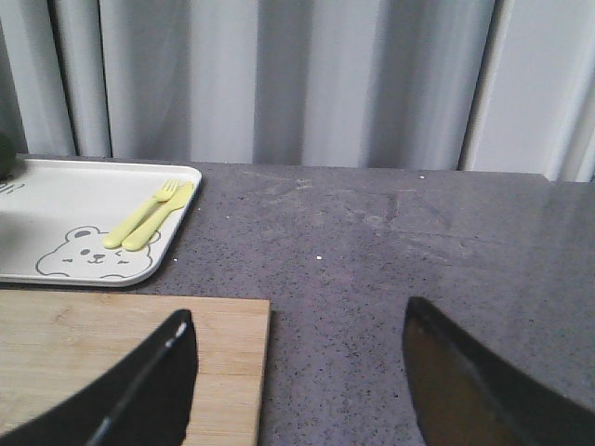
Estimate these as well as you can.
- the point at (298, 51) distance from lens: 64.8 cm
- farther one between the point at (504, 390) and the point at (116, 180): the point at (116, 180)
- camera range to the point at (408, 175): 69.9 cm
